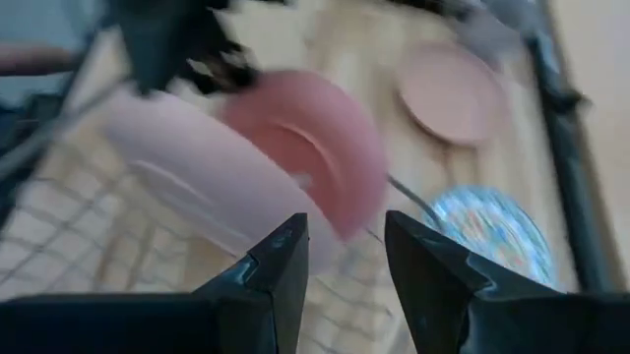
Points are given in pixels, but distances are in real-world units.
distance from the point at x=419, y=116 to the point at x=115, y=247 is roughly 17.0 in
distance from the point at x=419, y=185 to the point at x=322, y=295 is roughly 8.0 in
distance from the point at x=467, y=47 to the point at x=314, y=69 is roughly 11.6 in
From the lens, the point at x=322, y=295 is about 14.3 in away.
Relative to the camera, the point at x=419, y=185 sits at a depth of 17.7 in.
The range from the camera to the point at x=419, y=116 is 19.1 in.
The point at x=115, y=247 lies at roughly 13.3 in from the camera.
